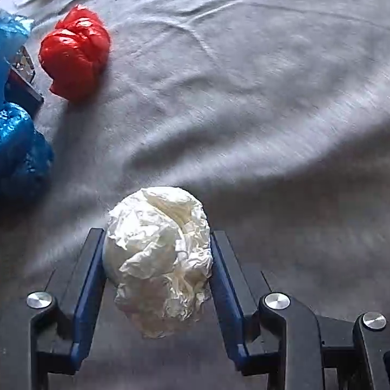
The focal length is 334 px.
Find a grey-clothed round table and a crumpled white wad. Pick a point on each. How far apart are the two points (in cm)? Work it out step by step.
Grey-clothed round table: at (284, 66), depth: about 19.0 cm
Crumpled white wad: at (159, 255), depth: about 9.7 cm
Offset in the image plane: about 11.5 cm
Depth offset = 19.0 - 9.7 = 9.3 cm
Total distance = sqrt(offset in the image plane^2 + depth offset^2) = sqrt(11.5^2 + 9.3^2) = 14.8 cm
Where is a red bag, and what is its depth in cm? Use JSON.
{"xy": [75, 58], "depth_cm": 23.6}
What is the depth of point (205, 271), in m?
0.099
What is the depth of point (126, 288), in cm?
9.6
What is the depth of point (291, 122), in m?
0.166
